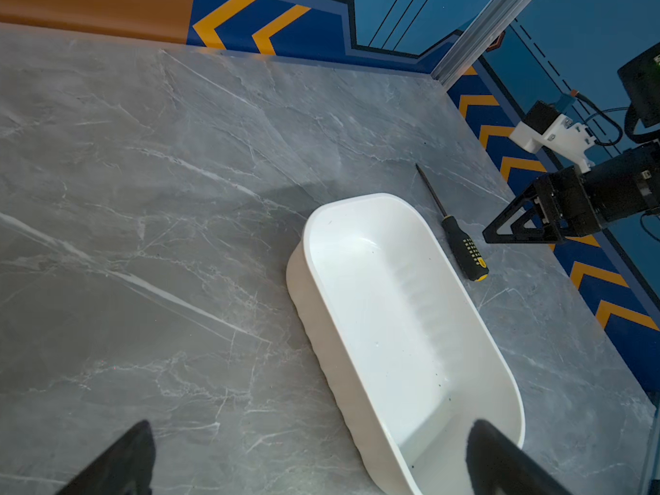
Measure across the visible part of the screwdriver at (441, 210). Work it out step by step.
Real size: about 19.2 cm
Edges: (415, 164), (481, 280)
Size in pixels = sqrt((481 - 415)^2 + (280 - 164)^2) = 133 px
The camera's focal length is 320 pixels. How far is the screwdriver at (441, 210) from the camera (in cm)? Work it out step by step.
Depth = focal length * real size / size in pixels = 320 * 19.2 / 133 = 46.2 cm
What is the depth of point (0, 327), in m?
0.197
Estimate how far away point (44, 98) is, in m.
0.270
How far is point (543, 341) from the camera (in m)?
0.475
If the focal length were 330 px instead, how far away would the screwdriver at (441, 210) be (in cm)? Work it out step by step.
Depth = focal length * real size / size in pixels = 330 * 19.2 / 133 = 47.6 cm
